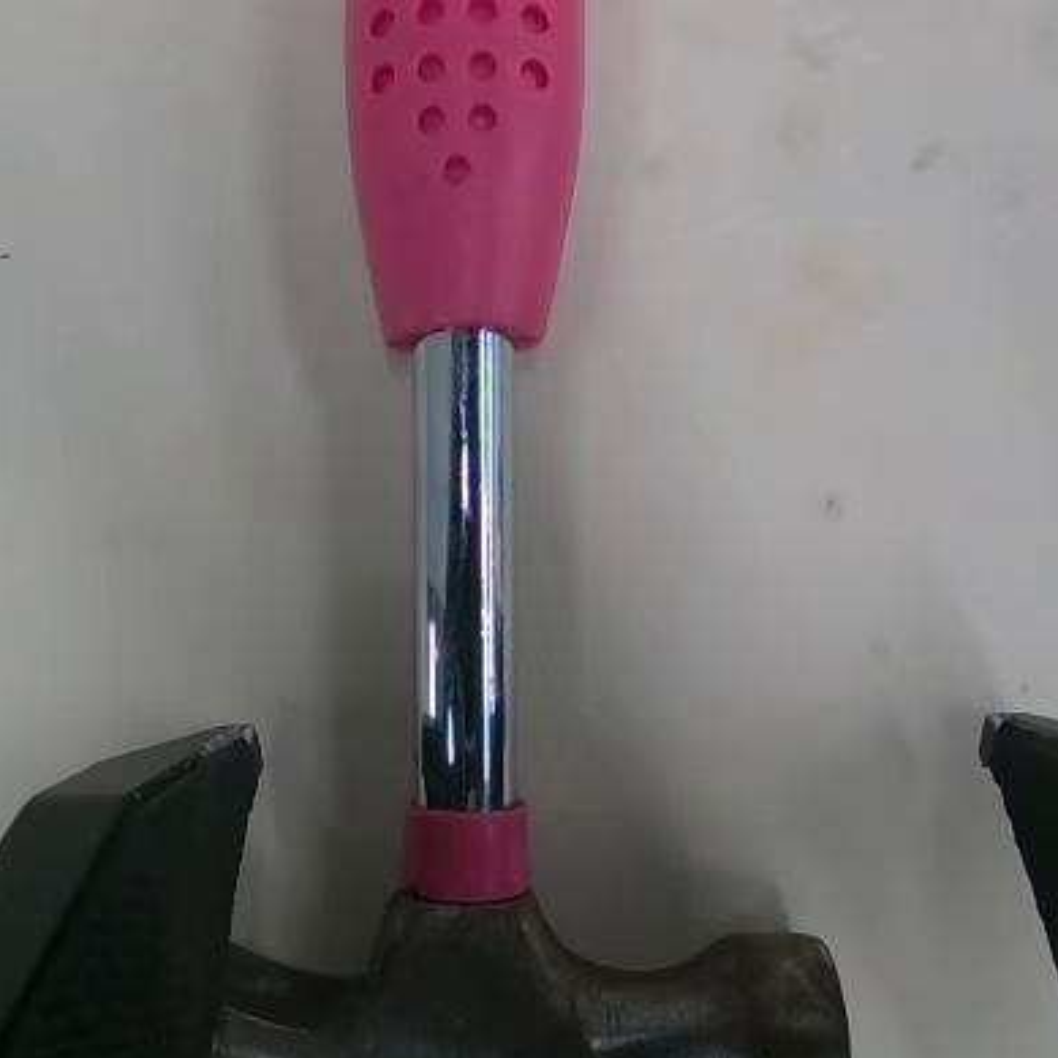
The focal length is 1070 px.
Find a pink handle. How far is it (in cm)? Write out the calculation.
Location: (469, 88)
Opposite edges: (354, 174), (575, 174)
Apparent span = 575 − 354 = 221 px
Actual span ≈ 2.0 cm
Depth = focal length × actual span ÷ apparent span = 1070 × 2.0 ÷ 221 = 9.7 cm
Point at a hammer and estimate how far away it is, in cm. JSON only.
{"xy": [488, 1048], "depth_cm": 9.3}
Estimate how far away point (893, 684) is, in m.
0.106
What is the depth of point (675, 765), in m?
0.105
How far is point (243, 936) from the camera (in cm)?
10.5
